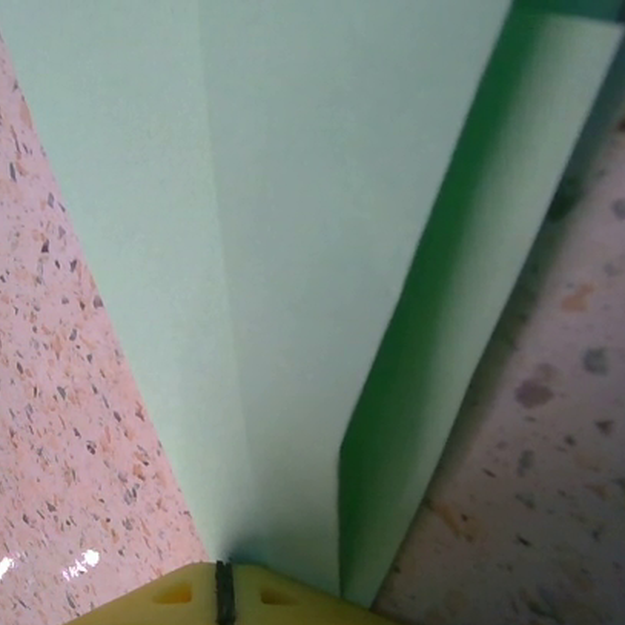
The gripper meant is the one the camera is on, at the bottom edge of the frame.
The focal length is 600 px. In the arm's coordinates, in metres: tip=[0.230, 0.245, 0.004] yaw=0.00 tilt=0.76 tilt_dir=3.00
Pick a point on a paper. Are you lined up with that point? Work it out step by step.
Paper: pixel (550, 62)
Where the gripper would land if it went straight down: (239, 592)
Error right in the picture ≈ 0.035 m
Error up in the picture ≈ 0.071 m
Picture right, in the arm's axes = (cos(yaw), sin(yaw)) = (cos(0.00), sin(0.00)) = (1.000, 0.000)
Picture up, in the arm's axes = (-sin(yaw), cos(yaw)) = (0.000, 1.000)
Move = error right · picture right + error up · picture up = 0.035 · (1.000, 0.000) + 0.071 · (0.000, 1.000) = (0.035, 0.071) m
New position = tip + move = (0.230, 0.245) + (0.035, 0.071) = (0.265, 0.316) m
Length of the move = √(0.035² + 0.071²) = 0.079 m
Lined up (within 0.02 m)? 0.079 ≥ 0.02, so no
